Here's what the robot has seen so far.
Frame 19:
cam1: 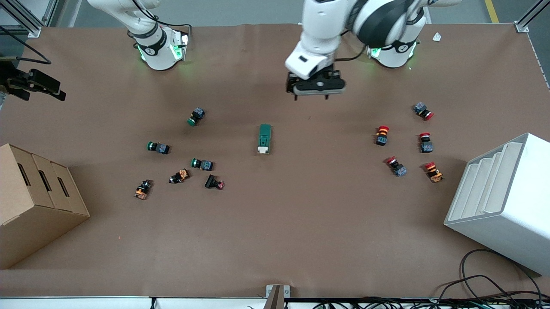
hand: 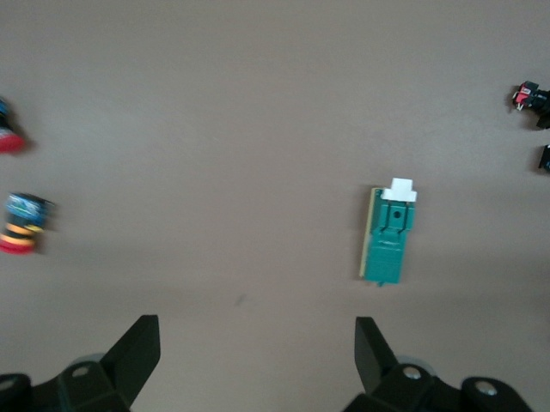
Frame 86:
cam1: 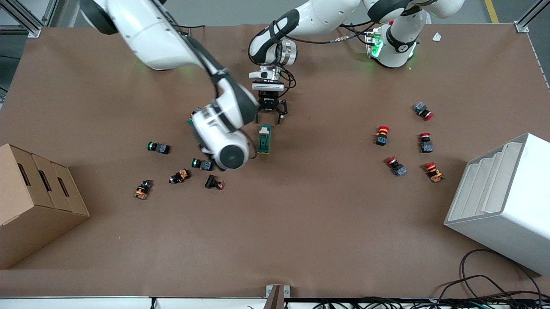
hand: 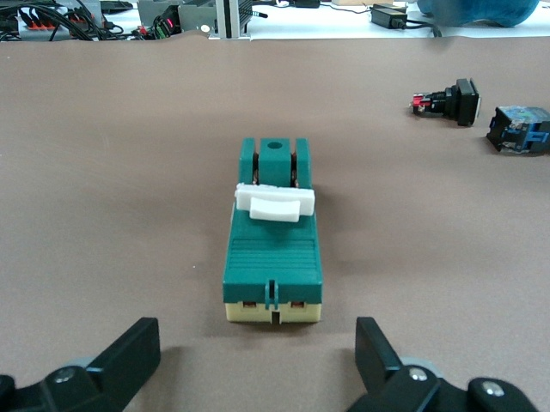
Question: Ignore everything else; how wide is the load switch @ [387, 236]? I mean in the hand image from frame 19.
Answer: Approx. 53 mm

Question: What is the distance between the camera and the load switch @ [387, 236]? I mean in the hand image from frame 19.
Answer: Approx. 415 mm

